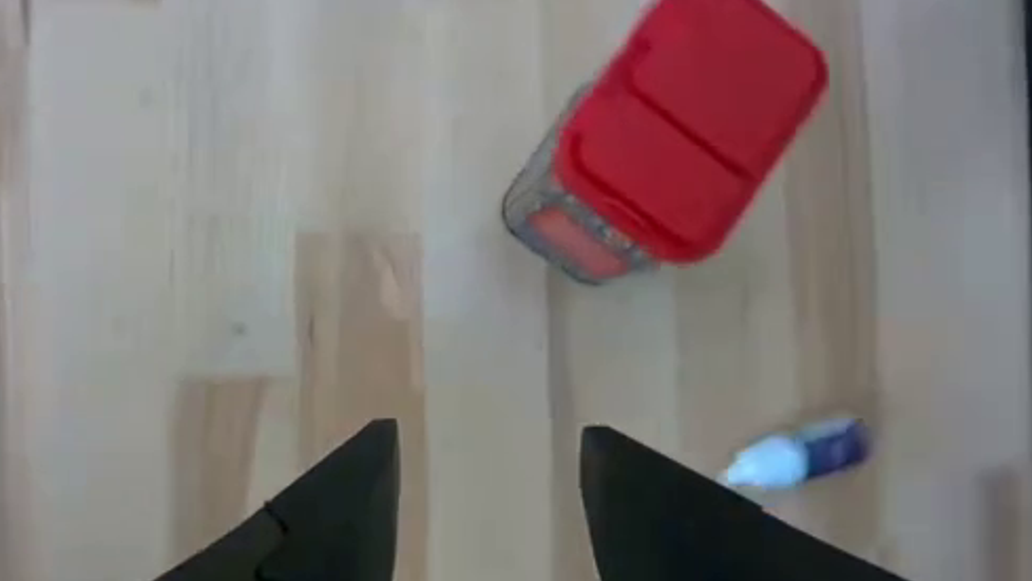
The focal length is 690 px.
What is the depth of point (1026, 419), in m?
0.25
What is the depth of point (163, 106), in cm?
23.1
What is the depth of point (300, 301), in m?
0.23
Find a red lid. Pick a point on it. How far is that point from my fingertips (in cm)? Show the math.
Where the fingertips would meet: at (494, 451), depth ≈ 11.0 cm
Red lid: at (684, 123), depth ≈ 16.2 cm
Ahead = object depth − fingertip depth = 16.2 − 11.0 = 5.2 cm
Right of the fingertips ≈ 5.0 cm
Down from the fingertips ≈ -6.9 cm
Straight-line distance = √(ahead² + right² + down²) = √(5.2² + 5.0² + (-6.9)²) = 10.0 cm
